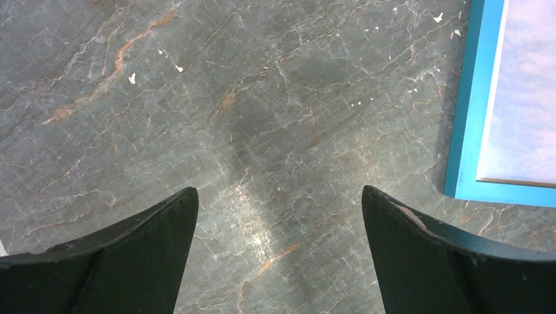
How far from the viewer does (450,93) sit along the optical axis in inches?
11.63

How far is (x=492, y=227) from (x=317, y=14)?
30.0cm

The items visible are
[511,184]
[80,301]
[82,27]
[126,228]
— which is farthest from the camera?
[511,184]

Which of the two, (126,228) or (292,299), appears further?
(292,299)

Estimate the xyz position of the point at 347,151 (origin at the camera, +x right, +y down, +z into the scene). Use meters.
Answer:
(0.068, -0.007, 0.297)

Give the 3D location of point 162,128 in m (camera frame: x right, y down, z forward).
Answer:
(-0.121, -0.030, 0.286)

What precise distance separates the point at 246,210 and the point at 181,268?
0.177m

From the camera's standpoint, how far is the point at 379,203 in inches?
4.77

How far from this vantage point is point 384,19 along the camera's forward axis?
0.285 meters

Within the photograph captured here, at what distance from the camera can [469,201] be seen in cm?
30.8

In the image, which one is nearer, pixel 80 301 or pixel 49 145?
pixel 80 301

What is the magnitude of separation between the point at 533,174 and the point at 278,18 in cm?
31.3

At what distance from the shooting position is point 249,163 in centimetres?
29.4

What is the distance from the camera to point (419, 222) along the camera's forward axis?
9.5 centimetres

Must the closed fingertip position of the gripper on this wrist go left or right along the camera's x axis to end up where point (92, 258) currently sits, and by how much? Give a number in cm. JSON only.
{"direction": "left", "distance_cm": 4.3}

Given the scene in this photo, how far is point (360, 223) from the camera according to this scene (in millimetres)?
306

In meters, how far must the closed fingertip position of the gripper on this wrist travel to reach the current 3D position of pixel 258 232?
0.166

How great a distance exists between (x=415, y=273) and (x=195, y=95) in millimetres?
255

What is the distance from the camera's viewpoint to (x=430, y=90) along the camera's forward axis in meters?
0.294

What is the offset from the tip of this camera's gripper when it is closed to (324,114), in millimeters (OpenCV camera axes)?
(45, -64, 143)

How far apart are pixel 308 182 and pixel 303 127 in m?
0.058

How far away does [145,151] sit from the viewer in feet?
0.944

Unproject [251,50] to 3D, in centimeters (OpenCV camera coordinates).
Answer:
(-3.1, -10.7, 28.3)

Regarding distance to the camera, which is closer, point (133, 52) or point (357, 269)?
point (133, 52)

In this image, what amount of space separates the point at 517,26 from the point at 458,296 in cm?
33.3

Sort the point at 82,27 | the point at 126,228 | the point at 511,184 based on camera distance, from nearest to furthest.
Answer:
the point at 126,228, the point at 82,27, the point at 511,184

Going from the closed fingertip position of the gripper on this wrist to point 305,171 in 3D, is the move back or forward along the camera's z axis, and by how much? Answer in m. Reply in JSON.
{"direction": "forward", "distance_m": 0.148}
